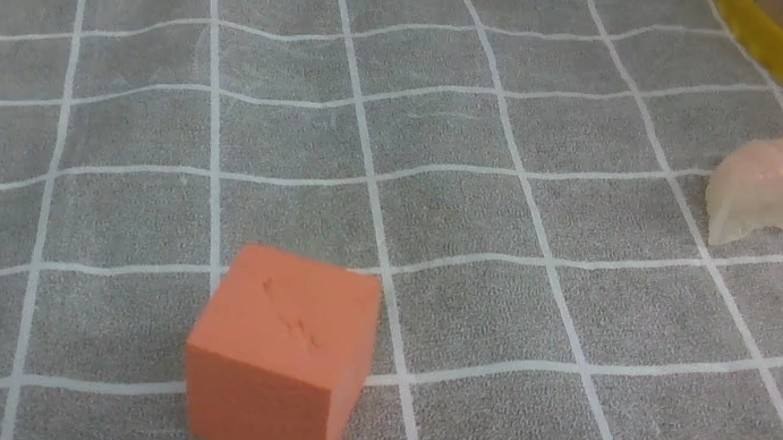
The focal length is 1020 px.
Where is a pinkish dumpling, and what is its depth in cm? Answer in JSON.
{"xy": [773, 191], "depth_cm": 32.0}
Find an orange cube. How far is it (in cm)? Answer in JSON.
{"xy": [283, 357], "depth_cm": 21.8}
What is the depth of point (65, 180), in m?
0.303
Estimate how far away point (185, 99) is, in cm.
33.4
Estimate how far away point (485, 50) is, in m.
0.368
